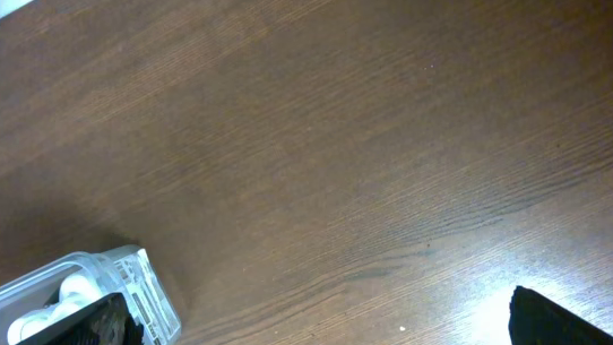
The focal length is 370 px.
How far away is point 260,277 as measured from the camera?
1.254 feet

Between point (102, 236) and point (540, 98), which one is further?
point (102, 236)

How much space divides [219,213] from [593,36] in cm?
41.2

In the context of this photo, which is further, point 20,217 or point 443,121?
point 20,217

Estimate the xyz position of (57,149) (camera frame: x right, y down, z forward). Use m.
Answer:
(-0.269, -0.024, 0.392)

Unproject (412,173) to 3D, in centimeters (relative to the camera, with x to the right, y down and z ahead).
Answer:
(10.7, 0.1, 37.2)

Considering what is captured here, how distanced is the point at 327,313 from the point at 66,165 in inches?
12.63

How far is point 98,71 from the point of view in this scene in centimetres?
38.8

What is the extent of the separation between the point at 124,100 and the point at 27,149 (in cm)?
12.2

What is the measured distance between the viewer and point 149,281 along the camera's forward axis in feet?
1.195

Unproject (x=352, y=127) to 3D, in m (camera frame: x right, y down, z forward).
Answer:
(0.047, -0.046, 0.374)

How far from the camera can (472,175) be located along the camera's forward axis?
368 mm

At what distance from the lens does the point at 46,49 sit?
39.1cm

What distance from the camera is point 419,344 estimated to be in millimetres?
375

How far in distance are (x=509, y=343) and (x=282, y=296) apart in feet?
1.039

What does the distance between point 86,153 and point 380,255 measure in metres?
0.329

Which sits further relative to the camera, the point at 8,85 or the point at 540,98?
the point at 8,85

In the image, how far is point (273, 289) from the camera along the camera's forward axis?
0.382 metres

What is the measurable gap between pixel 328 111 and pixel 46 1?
0.323 meters

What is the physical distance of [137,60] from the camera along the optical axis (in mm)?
386

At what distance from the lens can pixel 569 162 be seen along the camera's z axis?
36.3 cm
